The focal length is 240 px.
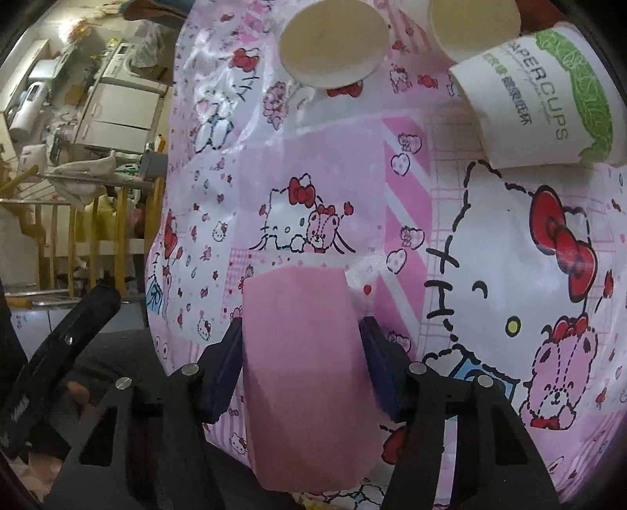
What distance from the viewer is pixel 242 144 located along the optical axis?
0.609 feet

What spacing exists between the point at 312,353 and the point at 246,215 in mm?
130

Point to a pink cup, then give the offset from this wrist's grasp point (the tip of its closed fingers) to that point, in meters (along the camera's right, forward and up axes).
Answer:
(310, 385), offset (0.001, -0.049, -0.009)

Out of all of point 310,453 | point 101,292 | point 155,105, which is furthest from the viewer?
point 155,105

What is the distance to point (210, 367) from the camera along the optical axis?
77 mm

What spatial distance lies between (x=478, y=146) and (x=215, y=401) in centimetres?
16.4

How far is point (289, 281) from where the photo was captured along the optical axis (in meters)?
0.095

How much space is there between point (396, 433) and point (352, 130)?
18.5 cm

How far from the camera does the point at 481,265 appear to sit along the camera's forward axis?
88mm

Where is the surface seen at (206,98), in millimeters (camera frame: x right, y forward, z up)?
(-111, 214, 185)

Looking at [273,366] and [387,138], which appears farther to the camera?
[387,138]

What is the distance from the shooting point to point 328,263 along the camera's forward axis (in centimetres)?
14.0

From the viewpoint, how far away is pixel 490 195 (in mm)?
89

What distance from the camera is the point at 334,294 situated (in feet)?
0.312

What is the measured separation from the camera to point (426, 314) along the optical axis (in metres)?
0.100

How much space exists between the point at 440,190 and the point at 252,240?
0.131 meters

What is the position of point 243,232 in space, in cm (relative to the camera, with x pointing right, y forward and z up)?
(-4.7, 18.3, 2.2)
